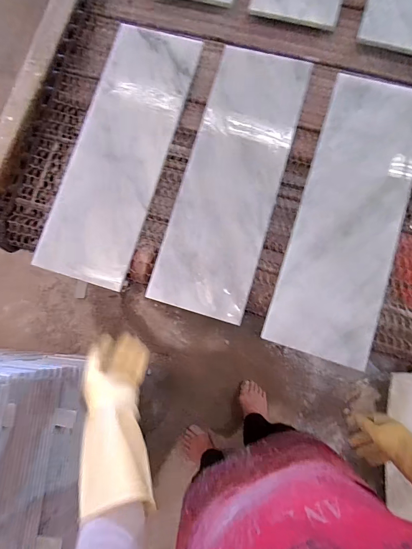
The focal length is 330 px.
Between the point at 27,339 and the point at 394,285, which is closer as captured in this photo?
the point at 394,285

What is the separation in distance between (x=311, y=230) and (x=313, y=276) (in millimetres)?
76

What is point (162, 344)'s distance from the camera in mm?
1303

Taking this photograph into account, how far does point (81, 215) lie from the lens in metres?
0.55

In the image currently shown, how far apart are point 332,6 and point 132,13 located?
38.6 cm

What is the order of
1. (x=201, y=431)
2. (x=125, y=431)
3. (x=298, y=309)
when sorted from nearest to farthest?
(x=125, y=431)
(x=298, y=309)
(x=201, y=431)

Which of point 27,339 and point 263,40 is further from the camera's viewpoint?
point 27,339

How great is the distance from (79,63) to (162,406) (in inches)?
43.93

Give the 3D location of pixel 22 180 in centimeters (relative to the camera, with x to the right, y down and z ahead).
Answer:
(-33.3, -17.1, 59.3)

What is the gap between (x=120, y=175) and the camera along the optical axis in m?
0.56

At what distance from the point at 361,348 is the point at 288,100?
0.43m

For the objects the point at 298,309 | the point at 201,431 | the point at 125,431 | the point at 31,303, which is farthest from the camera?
the point at 31,303

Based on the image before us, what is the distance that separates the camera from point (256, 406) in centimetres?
120.5

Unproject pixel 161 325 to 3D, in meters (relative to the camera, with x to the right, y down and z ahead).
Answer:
(-0.177, 0.205, 1.307)

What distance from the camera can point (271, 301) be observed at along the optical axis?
1.692 feet

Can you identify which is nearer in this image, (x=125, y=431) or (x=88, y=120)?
(x=125, y=431)

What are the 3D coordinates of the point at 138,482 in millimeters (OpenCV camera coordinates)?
(-82, 256, 400)

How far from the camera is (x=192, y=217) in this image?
1.770 ft

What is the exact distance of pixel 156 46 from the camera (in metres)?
0.60

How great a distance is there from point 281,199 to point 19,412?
648mm

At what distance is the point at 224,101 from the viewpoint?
1.879 feet

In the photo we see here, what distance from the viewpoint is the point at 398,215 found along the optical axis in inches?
20.70

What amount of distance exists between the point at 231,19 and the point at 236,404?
3.746 feet
